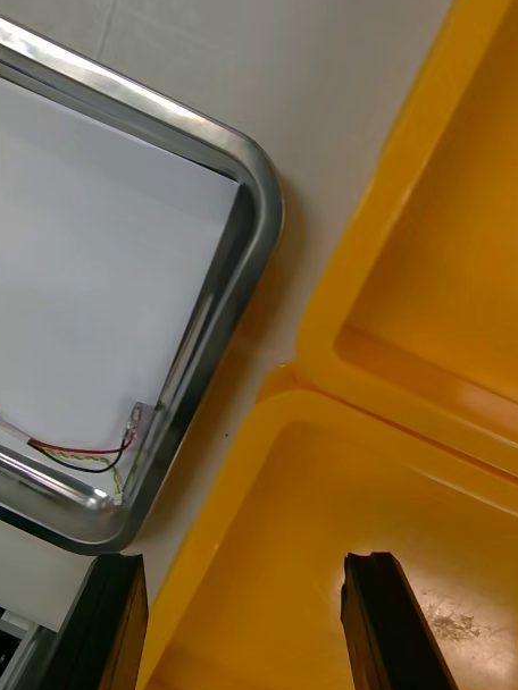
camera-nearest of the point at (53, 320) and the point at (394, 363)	the point at (394, 363)
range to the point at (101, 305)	25.6 centimetres
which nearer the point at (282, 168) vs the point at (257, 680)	the point at (282, 168)
